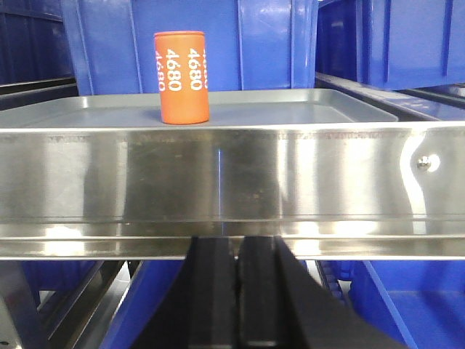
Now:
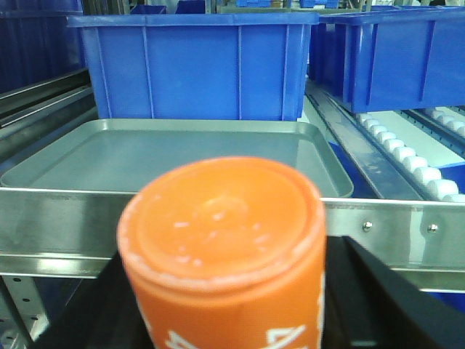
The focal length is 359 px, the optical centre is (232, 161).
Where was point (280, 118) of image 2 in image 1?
[289, 88]
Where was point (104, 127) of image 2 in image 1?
[85, 105]
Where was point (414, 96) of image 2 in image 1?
[437, 70]
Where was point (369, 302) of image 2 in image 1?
on the gripper
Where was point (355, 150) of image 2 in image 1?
[387, 100]
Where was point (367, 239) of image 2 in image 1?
[428, 176]
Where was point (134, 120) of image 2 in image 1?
[120, 96]
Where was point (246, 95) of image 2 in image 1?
[249, 62]
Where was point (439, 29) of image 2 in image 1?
out of view
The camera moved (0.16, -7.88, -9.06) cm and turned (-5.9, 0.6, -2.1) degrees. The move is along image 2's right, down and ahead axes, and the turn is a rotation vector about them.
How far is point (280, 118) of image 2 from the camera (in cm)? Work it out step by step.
Same point in image 1: (289, 88)
Lens distortion: small
Without the rotation = (289, 88) rotated by (5.9, -0.6, 2.1) degrees = (290, 51)
Disparity in y = 51 − 118 = -67 px
Pixels from centre = 51 − 161 = -110 px
Depth = (focal length × move down − pixels from centre × move ahead) ÷ disparity = (359 × (-7.88) − (-110) × (-9.06)) ÷ (-67) = (-2828.92 − 996.6) ÷ (-67) = -3825.52 ÷ (-67) = 57.1 cm
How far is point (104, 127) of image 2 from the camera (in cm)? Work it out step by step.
Same point in image 1: (85, 105)
Lens distortion: small
Without the rotation = (85, 105) rotated by (5.9, -0.6, 2.1) degrees = (80, 60)
Disparity in y = 60 − 127 = -67 px
Pixels from centre = 60 − 161 = -101 px
Depth = (focal length × move down − pixels from centre × move ahead) ÷ disparity = (359 × (-7.88) − (-101) × (-9.06)) ÷ (-67) = (-2828.92 − 915.06) ÷ (-67) = -3743.98 ÷ (-67) = 55.9 cm
